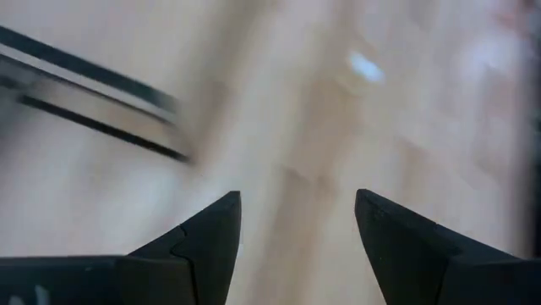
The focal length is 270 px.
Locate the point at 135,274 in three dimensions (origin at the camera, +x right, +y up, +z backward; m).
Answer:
(-0.020, -0.017, -0.040)

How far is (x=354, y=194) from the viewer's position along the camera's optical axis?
15.44 inches

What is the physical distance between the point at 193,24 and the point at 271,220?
0.303m

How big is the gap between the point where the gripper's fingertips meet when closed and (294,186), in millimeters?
268

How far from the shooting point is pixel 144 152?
0.344 meters

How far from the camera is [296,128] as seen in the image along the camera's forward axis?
39.8 cm

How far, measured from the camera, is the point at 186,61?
15.19 inches

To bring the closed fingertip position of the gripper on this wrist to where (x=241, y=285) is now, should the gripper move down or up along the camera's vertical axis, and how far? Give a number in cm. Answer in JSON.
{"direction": "down", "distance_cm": 13.9}

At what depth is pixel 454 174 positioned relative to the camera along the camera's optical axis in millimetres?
437

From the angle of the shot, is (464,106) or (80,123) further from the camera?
(464,106)

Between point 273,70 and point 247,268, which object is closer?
point 247,268

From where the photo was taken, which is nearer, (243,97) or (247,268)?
(247,268)

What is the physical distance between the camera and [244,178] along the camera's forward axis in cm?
36.4

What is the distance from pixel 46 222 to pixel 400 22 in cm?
60.8

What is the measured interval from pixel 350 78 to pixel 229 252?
40.8 centimetres

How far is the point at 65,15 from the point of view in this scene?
36.3 centimetres

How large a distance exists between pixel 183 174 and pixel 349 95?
0.275 metres

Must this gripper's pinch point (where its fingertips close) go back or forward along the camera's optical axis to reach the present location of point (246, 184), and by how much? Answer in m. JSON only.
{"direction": "forward", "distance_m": 0.253}

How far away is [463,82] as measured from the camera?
0.491m

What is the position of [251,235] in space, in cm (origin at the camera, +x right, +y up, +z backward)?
(-2.8, -10.2, -34.8)

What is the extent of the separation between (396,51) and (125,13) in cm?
43.4

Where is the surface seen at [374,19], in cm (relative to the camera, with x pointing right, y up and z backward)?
(18.0, 24.1, -48.1)

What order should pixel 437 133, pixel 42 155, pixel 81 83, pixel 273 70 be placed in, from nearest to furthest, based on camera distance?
pixel 81 83, pixel 42 155, pixel 273 70, pixel 437 133

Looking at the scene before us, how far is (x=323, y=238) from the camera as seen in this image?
1.204ft

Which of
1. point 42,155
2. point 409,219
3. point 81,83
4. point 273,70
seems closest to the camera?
point 409,219

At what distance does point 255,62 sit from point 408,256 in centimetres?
38.1

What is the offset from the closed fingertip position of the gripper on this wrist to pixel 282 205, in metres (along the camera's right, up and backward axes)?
(0.003, -0.048, -0.257)
